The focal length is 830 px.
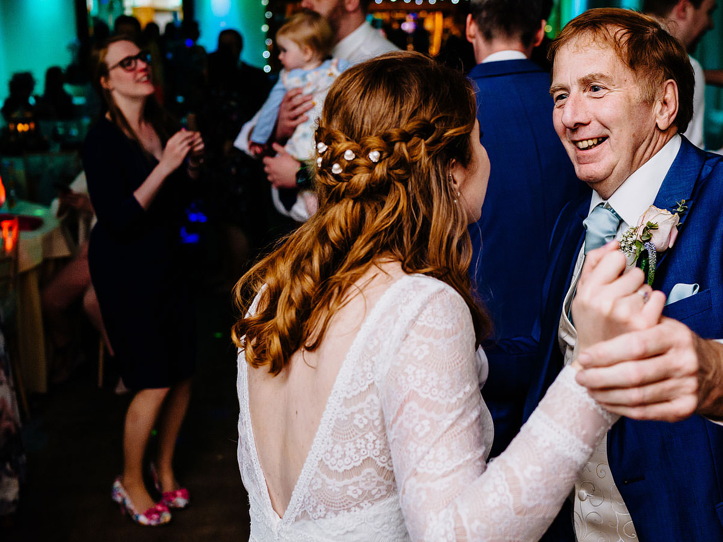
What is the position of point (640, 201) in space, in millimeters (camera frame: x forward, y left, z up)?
(1389, -476, 118)

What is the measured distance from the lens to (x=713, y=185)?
1261 mm

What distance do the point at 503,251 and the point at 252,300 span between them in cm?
110

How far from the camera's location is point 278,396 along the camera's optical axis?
1162 mm

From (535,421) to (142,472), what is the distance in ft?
8.93

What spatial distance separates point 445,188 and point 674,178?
1.34 ft

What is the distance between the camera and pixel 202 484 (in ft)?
11.2

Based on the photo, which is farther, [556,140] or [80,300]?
[80,300]

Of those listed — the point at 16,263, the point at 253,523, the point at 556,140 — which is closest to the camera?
the point at 253,523

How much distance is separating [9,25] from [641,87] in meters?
11.6

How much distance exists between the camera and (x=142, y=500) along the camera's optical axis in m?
3.12

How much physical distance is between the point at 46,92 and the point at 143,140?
592 centimetres

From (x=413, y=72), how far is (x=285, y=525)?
0.65 m

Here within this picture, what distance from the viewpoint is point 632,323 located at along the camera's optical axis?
74 cm

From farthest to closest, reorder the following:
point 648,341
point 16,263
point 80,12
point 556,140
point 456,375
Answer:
point 80,12
point 16,263
point 556,140
point 456,375
point 648,341

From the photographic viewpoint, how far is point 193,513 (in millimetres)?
3185

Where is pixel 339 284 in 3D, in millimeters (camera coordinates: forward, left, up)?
(1102, 28, -18)

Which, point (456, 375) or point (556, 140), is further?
point (556, 140)

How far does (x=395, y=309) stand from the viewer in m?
1.03

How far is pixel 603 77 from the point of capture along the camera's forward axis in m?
1.39

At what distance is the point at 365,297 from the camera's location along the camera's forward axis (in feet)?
3.52

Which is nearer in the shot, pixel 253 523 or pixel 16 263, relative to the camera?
pixel 253 523

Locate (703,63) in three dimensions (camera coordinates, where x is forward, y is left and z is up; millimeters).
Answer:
(7682, -3235, 1964)
